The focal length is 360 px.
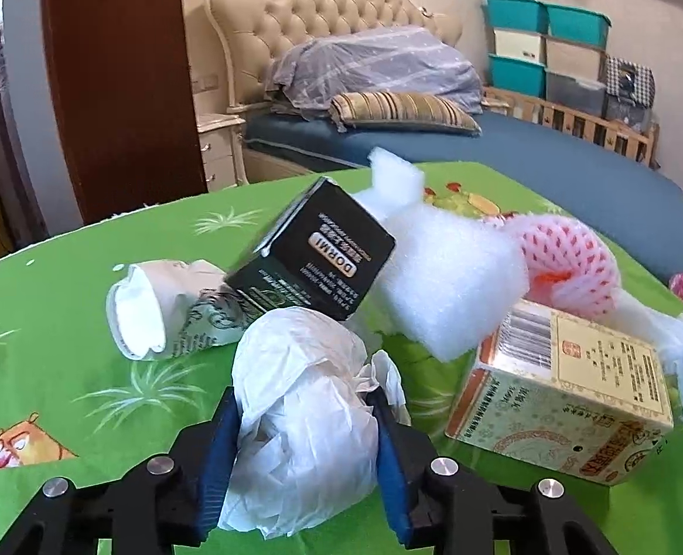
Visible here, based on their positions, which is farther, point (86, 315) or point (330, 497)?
point (86, 315)

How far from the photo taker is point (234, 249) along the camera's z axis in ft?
0.939

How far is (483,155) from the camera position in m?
1.030

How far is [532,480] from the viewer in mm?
127

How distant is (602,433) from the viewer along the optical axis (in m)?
0.109

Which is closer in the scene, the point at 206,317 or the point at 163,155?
the point at 206,317

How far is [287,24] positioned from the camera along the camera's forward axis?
63.03 inches

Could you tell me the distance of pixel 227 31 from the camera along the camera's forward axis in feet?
4.724

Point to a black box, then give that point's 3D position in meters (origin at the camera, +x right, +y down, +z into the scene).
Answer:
(321, 256), at (-0.006, -0.007, 0.119)

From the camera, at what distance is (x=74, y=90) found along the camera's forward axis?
0.443m

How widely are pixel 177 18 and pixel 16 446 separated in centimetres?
70.8

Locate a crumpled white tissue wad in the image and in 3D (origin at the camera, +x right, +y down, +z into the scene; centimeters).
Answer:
(299, 368), at (-1.2, 2.5, 9.8)

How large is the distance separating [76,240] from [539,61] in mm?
3490

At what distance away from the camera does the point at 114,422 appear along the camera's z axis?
0.486ft

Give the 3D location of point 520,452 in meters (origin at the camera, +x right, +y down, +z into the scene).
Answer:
(0.082, 0.075, 0.133)

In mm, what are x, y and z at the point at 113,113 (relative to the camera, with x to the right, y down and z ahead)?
(-401, -310, 514)

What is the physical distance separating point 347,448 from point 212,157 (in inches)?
63.07

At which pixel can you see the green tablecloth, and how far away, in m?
[12,380], 0.161 m

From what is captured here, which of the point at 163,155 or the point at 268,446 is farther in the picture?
the point at 163,155

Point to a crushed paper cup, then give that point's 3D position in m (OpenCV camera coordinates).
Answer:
(163,308), at (-0.080, 0.013, 0.149)
